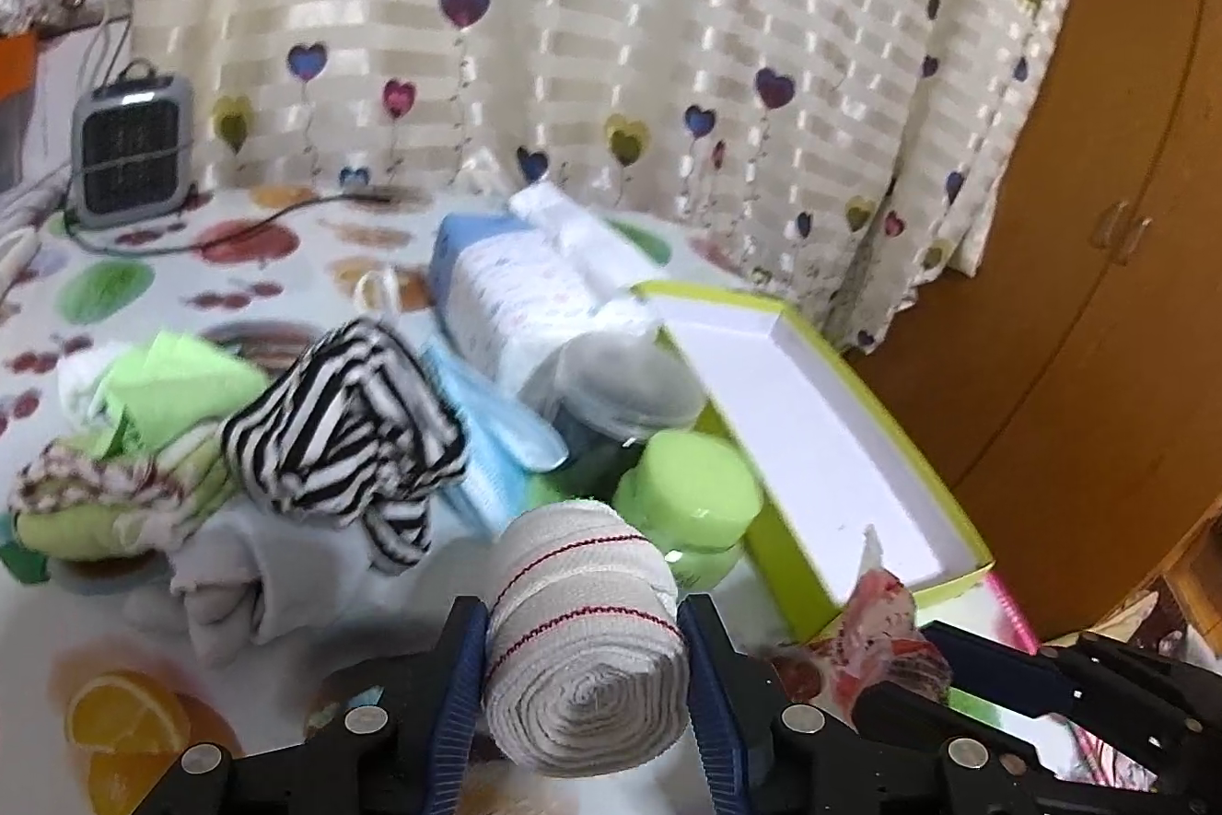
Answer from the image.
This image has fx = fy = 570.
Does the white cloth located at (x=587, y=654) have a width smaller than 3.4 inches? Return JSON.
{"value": true}
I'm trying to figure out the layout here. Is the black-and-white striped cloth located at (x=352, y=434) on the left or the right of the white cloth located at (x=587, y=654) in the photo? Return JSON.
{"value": "left"}
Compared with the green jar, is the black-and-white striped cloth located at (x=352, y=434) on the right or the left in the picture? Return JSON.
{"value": "left"}
